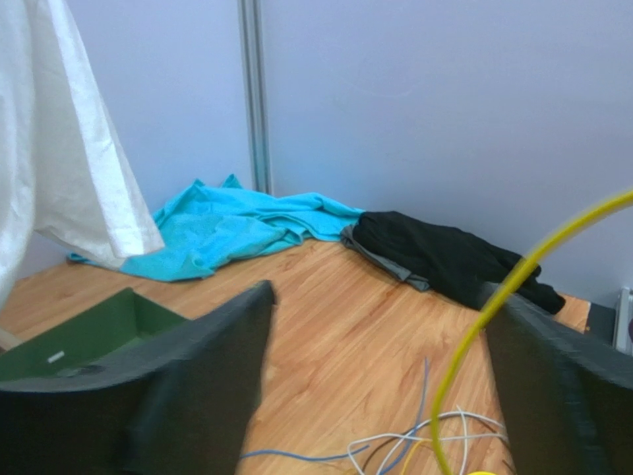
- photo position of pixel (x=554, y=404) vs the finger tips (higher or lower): Lower
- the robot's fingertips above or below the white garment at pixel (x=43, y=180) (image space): Below
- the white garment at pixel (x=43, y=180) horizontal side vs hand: Left
